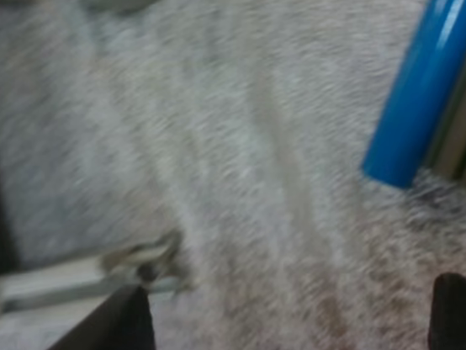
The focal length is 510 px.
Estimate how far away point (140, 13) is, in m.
0.21
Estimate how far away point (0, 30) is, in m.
0.23
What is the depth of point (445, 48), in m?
0.16
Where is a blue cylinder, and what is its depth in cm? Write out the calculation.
Location: (450, 23)
Edges: (399, 70), (450, 92)
Apparent span = √((450 − 399)² + (92 − 70)²) = 56 px
Physical span ≈ 1.7 cm
Distance from the camera = focal length × physical span ÷ apparent span = 510 × 1.7 ÷ 56 = 15.5 cm
